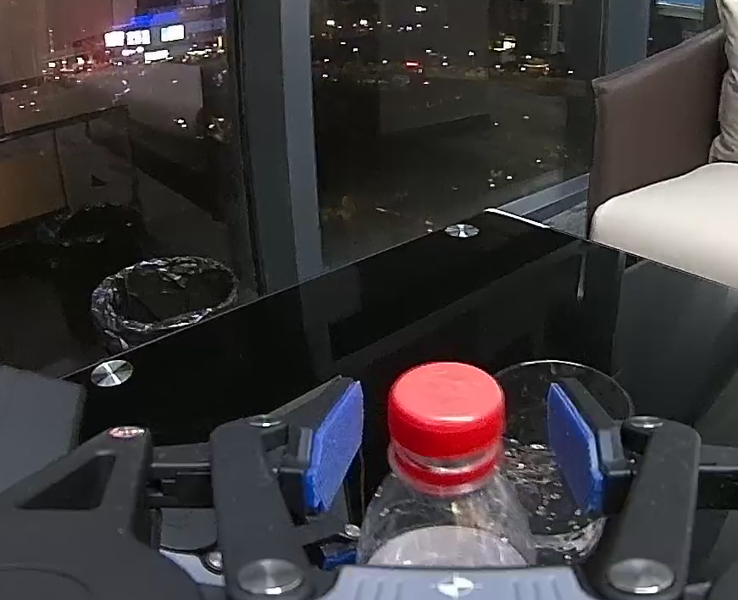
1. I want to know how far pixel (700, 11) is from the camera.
Roughly 296.7 cm.
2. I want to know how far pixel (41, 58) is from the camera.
Roughly 111.6 cm.
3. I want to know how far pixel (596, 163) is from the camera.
Roughly 105.3 cm.
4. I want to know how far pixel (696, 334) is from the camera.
Roughly 56.2 cm.
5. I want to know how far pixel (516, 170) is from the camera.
Roughly 228.5 cm.
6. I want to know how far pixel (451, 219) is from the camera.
Roughly 211.9 cm.
